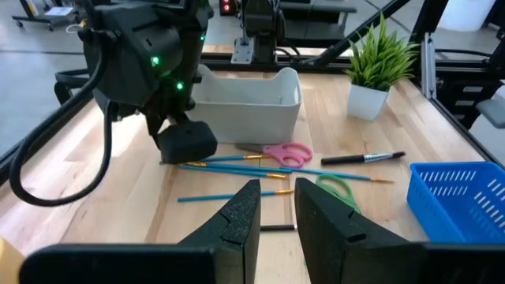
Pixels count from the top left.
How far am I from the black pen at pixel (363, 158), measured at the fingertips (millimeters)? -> ~329 mm.
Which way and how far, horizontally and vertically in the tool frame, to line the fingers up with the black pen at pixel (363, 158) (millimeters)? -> 158 mm to the right / 101 mm down.
